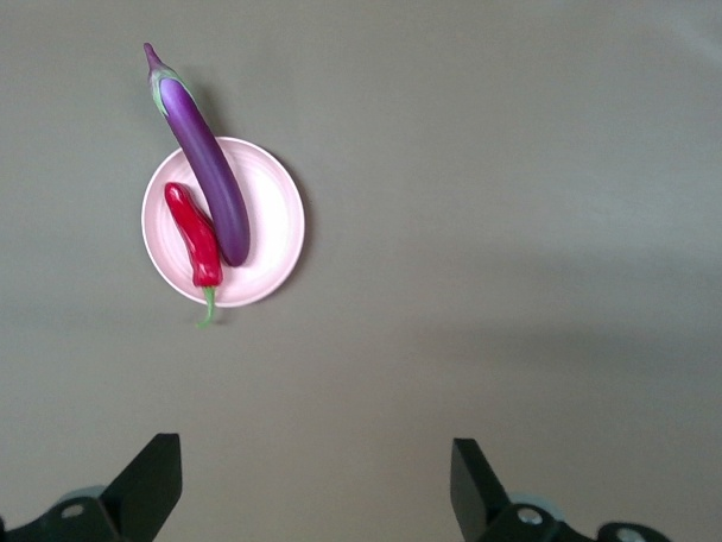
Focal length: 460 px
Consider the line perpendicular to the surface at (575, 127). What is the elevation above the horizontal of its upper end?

90°.

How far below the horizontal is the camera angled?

84°.

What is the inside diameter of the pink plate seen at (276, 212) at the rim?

18.8 cm.

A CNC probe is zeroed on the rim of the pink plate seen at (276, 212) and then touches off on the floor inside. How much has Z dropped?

2.0 cm.

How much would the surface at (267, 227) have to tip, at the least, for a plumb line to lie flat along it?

86°.

